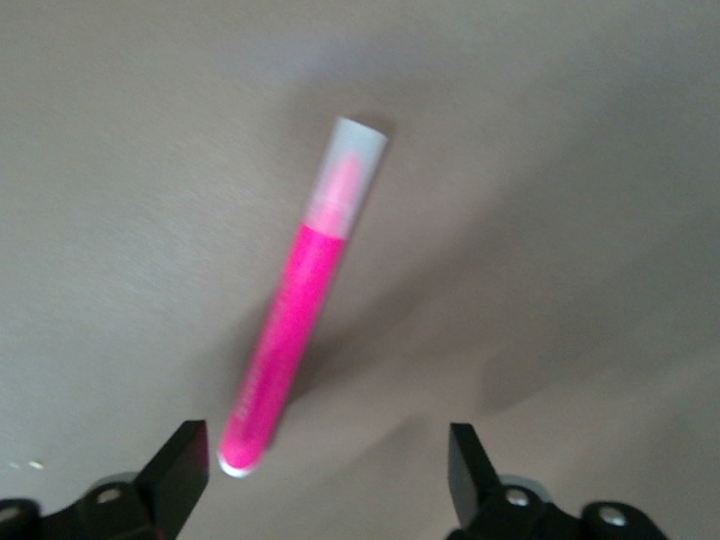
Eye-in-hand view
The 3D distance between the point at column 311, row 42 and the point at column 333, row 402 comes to 12 cm.
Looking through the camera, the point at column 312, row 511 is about 18 cm away.
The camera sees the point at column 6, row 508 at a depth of 10 cm.
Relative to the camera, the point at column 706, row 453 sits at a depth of 17 cm.
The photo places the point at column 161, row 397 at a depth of 17 cm.
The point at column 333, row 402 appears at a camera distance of 17 cm.
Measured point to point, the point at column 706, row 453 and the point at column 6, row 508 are 22 cm apart.
